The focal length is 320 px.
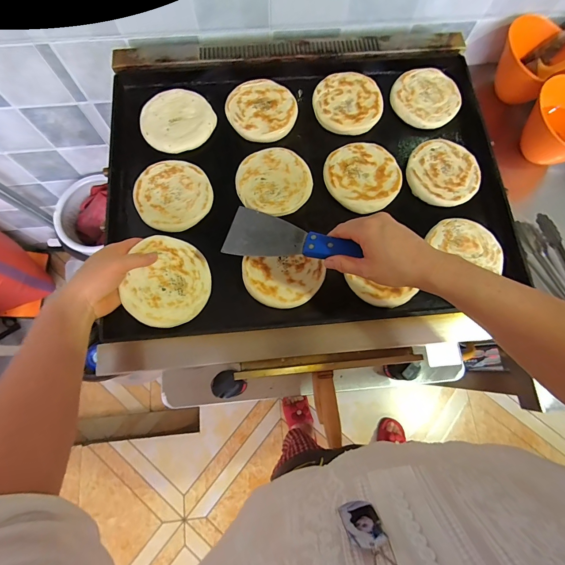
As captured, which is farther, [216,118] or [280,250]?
[216,118]

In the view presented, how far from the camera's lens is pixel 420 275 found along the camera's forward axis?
326mm

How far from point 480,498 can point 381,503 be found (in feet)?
0.236

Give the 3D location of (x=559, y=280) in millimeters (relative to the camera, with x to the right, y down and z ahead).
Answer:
(542, -4, 618)

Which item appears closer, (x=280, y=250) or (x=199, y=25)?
(x=280, y=250)

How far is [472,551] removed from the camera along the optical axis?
0.191 m

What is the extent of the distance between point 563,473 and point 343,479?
17.2 centimetres

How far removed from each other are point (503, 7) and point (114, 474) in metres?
1.791

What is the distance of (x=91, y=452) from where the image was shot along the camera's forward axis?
1.202 metres

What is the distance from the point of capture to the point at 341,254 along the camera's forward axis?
38.1 cm

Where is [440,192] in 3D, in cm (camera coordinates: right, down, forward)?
(26.8, -15.4, 53.6)

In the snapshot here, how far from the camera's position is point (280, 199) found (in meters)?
0.523

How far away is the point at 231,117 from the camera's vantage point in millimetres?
563

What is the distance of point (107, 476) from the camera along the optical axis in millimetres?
1186

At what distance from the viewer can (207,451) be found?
121.3 cm

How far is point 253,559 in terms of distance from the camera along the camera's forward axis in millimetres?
225

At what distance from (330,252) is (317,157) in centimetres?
26.2

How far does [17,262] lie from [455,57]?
1.595 meters

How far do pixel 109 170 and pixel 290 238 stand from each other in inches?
13.41

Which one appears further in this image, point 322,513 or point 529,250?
point 529,250

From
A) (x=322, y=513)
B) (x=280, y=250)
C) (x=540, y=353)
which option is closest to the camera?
(x=322, y=513)

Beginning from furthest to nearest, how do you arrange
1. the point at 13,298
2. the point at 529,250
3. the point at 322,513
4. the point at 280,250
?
the point at 13,298 > the point at 529,250 > the point at 280,250 > the point at 322,513

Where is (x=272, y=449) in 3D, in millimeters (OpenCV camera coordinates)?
(-39, 658, 1241)
